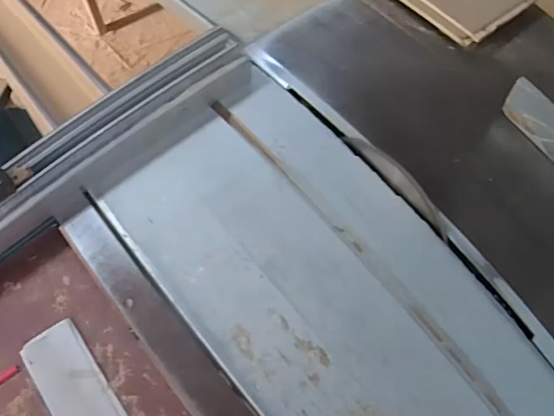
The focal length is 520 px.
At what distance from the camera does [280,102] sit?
2.867 feet

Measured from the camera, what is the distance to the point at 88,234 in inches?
29.27

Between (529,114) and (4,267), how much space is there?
92.7cm

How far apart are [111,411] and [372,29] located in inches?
31.88

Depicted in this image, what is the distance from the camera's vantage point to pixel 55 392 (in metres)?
0.665

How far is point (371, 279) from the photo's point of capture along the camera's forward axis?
732mm

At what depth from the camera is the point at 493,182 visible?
0.809 meters

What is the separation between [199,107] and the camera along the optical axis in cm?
84.3

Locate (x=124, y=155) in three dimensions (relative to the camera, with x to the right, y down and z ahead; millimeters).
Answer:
(-235, -83, 784)

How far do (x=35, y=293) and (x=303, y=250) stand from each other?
0.418 meters

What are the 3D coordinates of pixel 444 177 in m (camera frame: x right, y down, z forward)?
(0.270, -0.051, 0.807)

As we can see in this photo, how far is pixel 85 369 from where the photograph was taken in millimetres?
684

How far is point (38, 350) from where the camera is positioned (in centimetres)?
69.3

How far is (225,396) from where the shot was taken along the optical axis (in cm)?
65.5

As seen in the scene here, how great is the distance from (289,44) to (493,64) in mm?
404

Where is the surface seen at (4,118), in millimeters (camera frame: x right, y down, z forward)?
(-747, -261, 1297)
